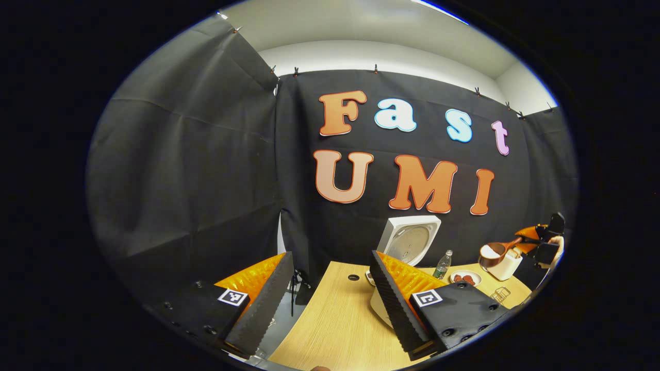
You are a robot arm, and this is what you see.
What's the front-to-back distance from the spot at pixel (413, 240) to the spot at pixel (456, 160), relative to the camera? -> approx. 9.1 in
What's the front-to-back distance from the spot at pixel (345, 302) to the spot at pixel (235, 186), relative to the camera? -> approx. 4.5 in
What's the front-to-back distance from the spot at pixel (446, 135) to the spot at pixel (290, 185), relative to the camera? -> approx. 11.3 in
